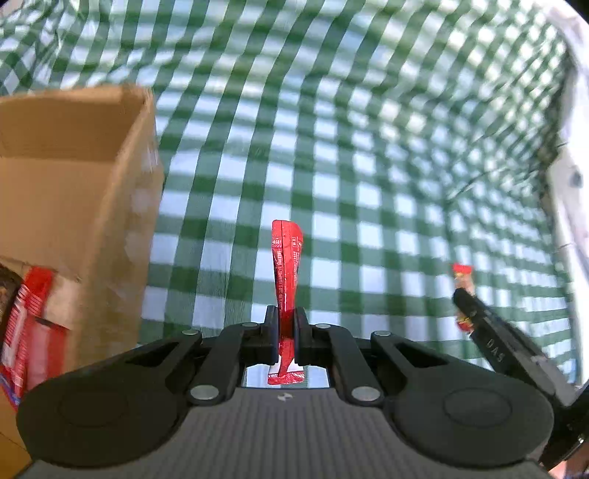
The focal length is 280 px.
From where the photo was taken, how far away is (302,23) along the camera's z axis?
32.3 cm

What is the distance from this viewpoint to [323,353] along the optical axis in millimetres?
94

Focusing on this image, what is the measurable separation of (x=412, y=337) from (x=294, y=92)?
389mm

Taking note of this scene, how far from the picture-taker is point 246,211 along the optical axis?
0.29 m

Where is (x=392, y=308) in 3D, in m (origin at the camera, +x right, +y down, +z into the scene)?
(0.119, 0.071, 0.286)

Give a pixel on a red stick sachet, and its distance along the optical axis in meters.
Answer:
[286, 269], 0.144 meters

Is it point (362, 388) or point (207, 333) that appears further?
point (207, 333)

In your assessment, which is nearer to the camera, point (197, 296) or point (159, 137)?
point (197, 296)

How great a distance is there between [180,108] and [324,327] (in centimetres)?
35.4

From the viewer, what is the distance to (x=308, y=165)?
0.34 meters

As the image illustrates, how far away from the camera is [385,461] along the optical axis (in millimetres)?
36

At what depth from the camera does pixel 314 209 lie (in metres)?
0.31

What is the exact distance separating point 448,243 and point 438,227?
28mm

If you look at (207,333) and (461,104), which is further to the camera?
(461,104)

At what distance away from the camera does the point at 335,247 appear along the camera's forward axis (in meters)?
0.30

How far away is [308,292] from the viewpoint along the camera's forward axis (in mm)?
272

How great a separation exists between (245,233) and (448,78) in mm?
467

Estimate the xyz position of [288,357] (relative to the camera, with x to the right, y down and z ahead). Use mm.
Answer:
(1, 55, 128)
